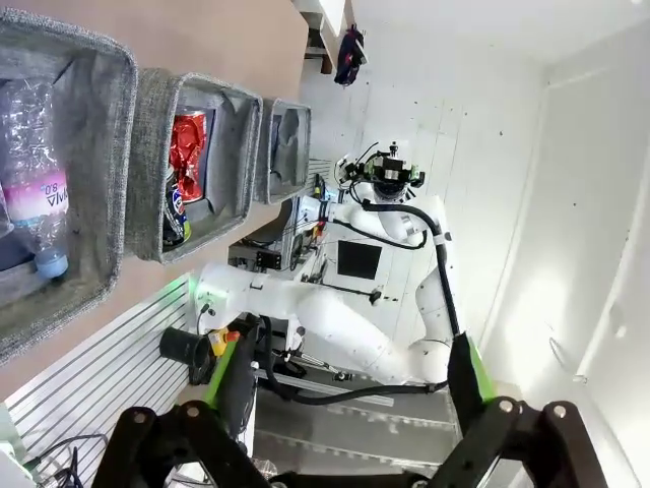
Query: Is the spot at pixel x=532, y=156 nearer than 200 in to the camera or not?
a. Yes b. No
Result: a. Yes
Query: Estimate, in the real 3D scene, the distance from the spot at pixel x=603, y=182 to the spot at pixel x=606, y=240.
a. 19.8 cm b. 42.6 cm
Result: b. 42.6 cm
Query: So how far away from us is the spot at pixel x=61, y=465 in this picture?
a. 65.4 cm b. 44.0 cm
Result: b. 44.0 cm
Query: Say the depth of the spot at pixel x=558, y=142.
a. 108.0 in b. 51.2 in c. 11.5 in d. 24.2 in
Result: a. 108.0 in
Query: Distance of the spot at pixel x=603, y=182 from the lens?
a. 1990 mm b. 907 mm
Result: a. 1990 mm
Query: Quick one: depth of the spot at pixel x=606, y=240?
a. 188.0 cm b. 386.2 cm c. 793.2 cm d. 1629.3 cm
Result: a. 188.0 cm
